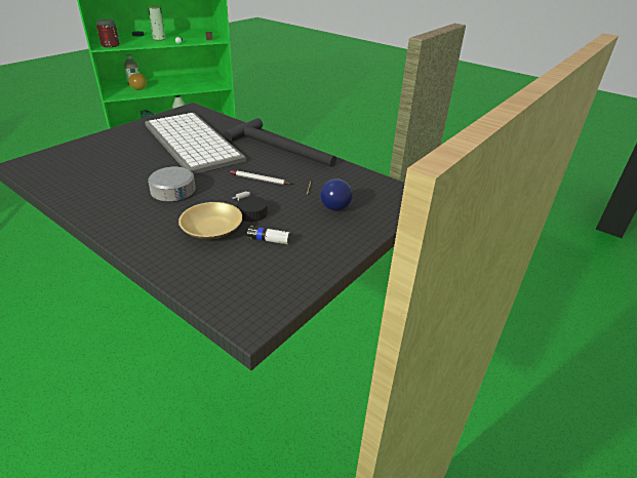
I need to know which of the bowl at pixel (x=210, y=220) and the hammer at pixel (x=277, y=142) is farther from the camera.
the hammer

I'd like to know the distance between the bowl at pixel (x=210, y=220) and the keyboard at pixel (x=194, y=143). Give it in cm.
around 30.4 cm

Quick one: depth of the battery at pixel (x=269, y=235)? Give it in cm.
around 76.3 cm

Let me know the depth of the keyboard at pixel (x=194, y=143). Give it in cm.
around 104.0 cm

